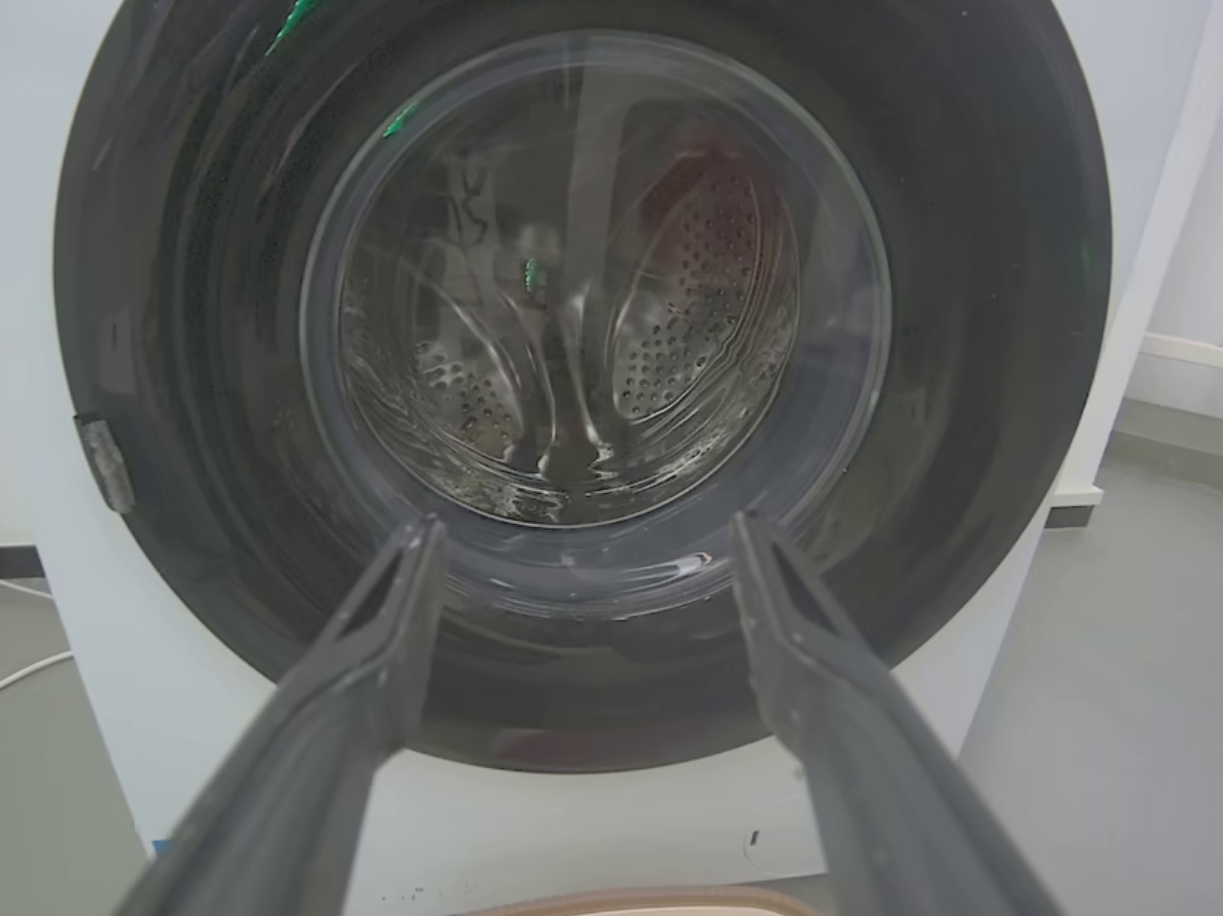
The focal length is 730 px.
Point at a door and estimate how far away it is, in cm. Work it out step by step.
Pixel: (964, 349)
Opposite edges: (68, 377), (1090, 377)
Size in pixels = 1090 − 68 = 1022 px
Physical size ≈ 49.0 cm
Depth = focal length × physical size ÷ size in pixels = 730 × 49.0 ÷ 1022 = 35.0 cm
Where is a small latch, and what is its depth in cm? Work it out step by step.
Pixel: (107, 463)
Opposite edges: (92, 421), (124, 515)
Size in pixels = √((124 − 92)² + (515 − 421)²) = 99 px
Physical size ≈ 4.7 cm
Depth = focal length × physical size ÷ size in pixels = 730 × 4.7 ÷ 99 = 34.7 cm
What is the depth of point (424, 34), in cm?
30.3
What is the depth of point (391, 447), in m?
0.42
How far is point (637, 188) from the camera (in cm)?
38.3
